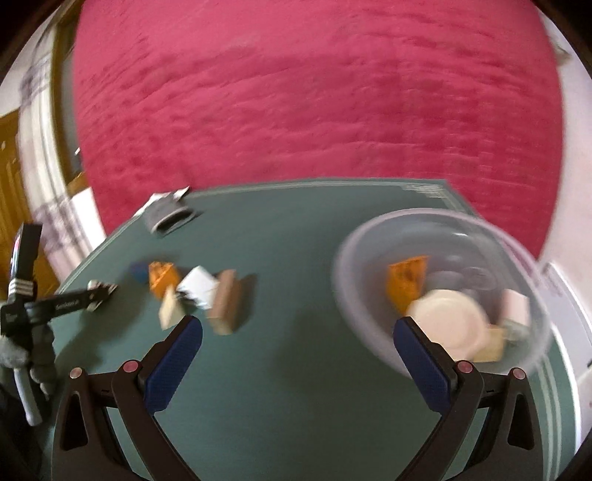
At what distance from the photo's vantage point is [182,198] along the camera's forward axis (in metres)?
0.515

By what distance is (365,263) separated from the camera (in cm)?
21.7

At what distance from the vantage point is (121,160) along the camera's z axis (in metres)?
0.525

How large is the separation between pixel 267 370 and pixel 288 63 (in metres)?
0.513

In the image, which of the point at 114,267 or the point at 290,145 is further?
the point at 290,145

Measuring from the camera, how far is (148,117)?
0.449 metres

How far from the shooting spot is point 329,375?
0.473 feet

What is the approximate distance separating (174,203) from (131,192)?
1.034 ft

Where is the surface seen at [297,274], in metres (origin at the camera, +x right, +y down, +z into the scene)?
(0.000, 0.026, 0.238)

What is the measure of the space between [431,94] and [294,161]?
1.129ft

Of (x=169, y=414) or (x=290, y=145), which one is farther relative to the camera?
(x=290, y=145)

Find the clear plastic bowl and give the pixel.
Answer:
[374,236]

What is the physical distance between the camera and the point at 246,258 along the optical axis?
10.80 inches

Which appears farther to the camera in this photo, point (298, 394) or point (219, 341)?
point (219, 341)

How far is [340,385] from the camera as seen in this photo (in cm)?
13.6

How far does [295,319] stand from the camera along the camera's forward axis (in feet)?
0.627

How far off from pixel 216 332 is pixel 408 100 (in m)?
0.511

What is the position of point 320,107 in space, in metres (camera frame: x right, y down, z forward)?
(0.047, -0.294, 0.402)
